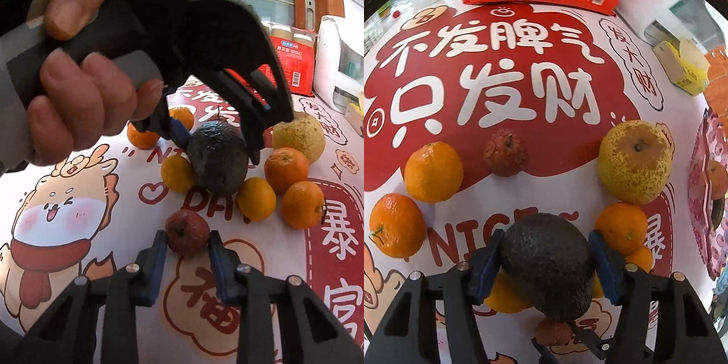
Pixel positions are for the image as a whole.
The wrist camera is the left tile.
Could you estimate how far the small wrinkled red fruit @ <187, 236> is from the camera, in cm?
10.9
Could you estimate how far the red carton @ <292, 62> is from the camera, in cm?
29.3
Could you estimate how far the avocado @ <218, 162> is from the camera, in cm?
12.7
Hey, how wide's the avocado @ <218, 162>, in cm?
4.8
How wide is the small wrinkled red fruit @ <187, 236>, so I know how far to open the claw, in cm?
3.0
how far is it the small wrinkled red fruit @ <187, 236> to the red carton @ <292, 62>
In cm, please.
48.2
